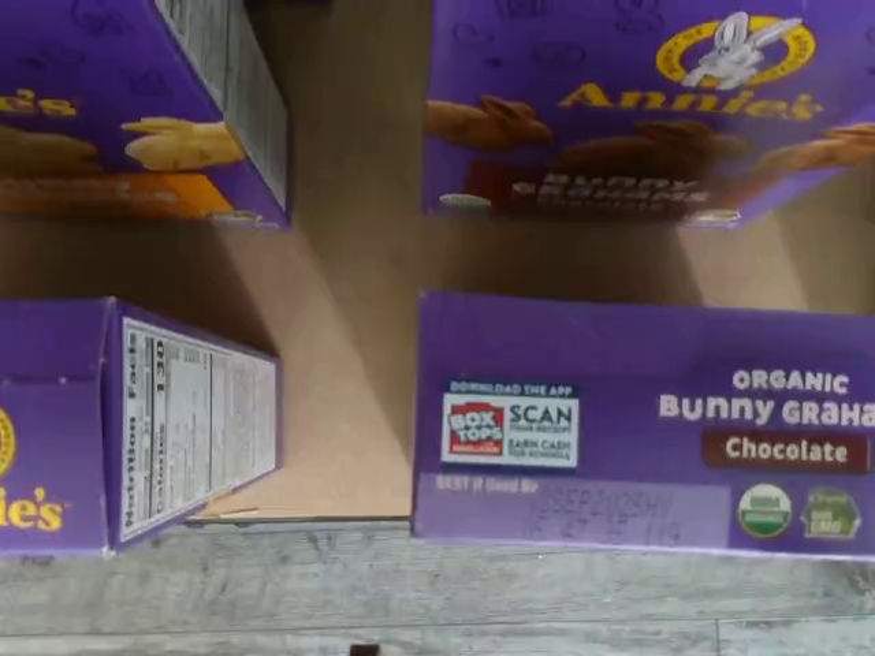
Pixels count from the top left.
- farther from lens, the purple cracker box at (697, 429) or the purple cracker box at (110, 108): the purple cracker box at (110, 108)
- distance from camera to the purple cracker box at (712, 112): 0.222m
